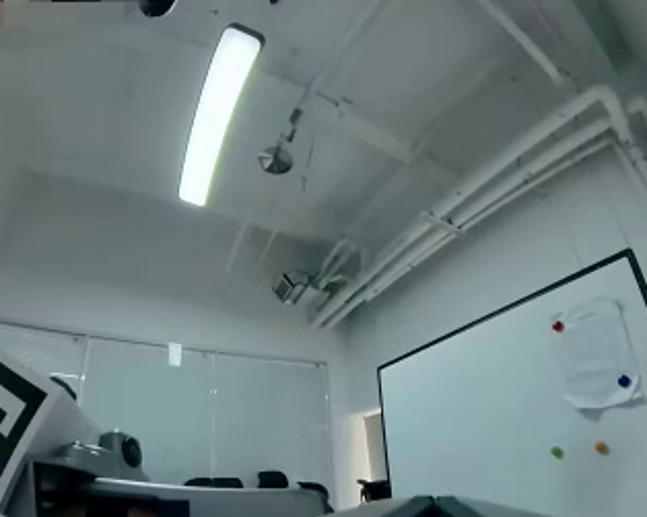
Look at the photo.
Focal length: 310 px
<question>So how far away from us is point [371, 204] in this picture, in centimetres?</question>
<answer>304.9</answer>
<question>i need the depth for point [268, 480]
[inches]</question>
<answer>91.2</answer>
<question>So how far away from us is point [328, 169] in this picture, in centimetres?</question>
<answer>298.8</answer>
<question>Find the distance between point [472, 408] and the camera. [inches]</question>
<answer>34.1</answer>
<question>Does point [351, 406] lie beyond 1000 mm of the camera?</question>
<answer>Yes</answer>
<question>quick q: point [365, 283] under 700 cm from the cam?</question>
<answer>Yes</answer>
